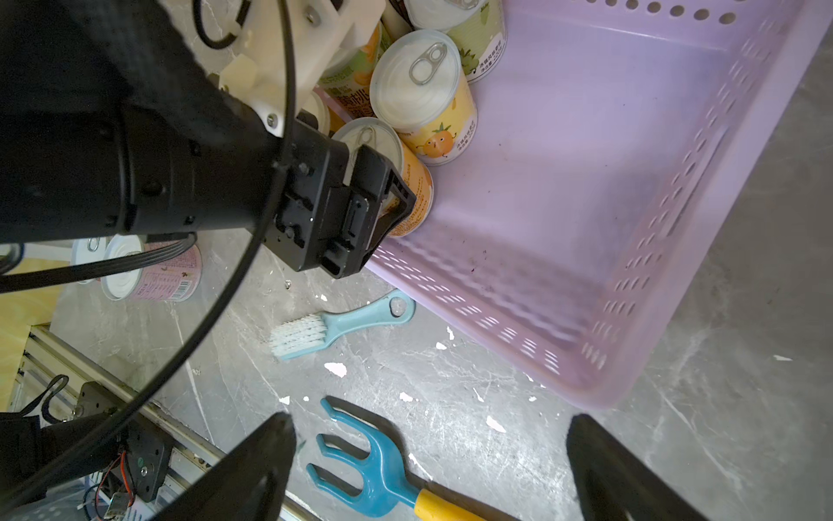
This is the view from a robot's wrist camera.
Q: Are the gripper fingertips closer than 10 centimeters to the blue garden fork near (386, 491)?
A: No
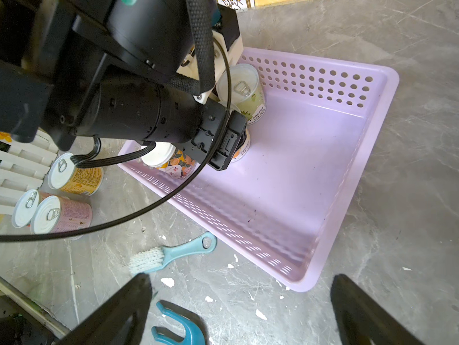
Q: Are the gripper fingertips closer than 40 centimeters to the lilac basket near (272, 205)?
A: Yes
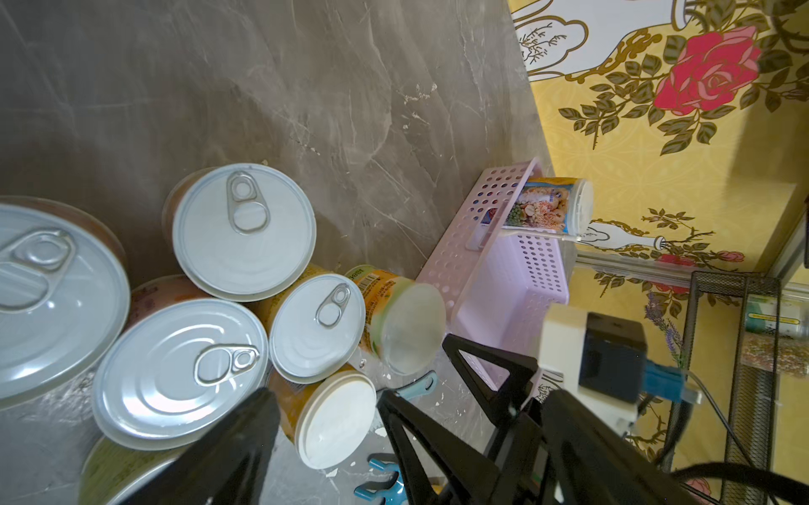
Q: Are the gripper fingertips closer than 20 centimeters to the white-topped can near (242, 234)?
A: Yes
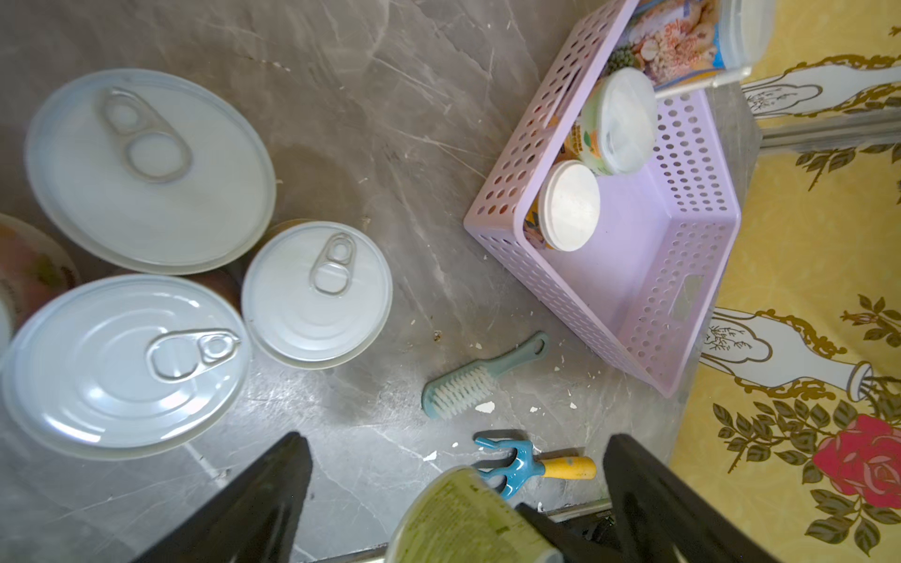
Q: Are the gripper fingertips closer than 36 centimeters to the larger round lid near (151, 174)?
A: Yes
